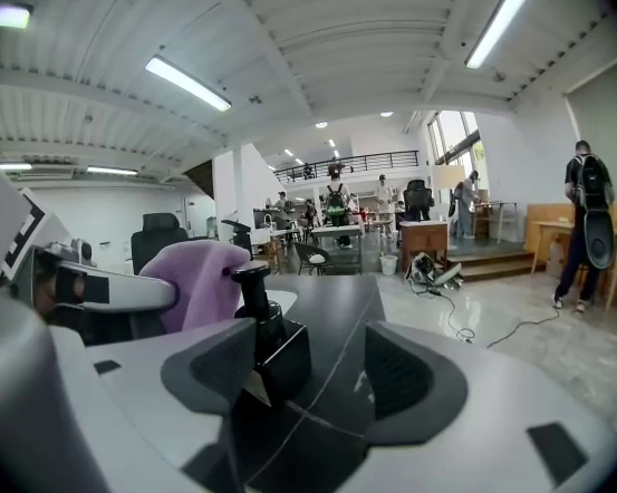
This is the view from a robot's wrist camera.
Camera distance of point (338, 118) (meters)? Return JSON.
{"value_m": 2.42}
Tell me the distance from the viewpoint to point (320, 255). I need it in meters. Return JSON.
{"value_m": 2.10}
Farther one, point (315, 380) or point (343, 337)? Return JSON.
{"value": "point (343, 337)"}
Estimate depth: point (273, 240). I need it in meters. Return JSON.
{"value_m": 2.67}
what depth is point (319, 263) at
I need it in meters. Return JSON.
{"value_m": 2.11}
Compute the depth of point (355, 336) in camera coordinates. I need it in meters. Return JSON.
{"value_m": 0.23}
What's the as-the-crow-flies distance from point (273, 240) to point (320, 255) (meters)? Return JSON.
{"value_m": 0.93}
